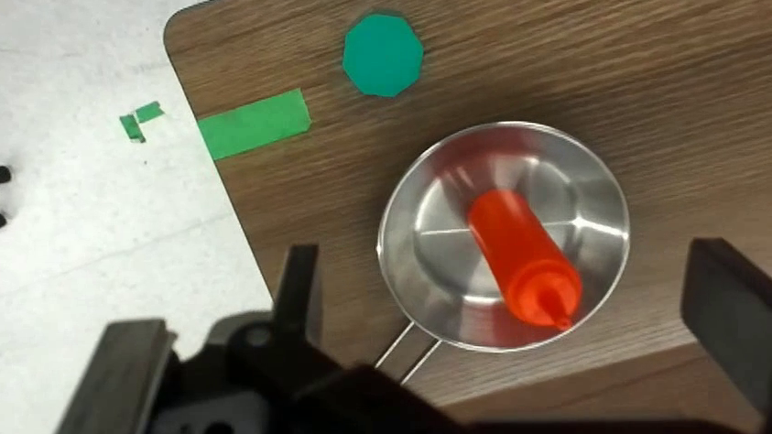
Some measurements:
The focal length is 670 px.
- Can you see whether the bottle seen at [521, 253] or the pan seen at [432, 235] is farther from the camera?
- The pan
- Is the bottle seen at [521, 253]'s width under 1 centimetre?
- No
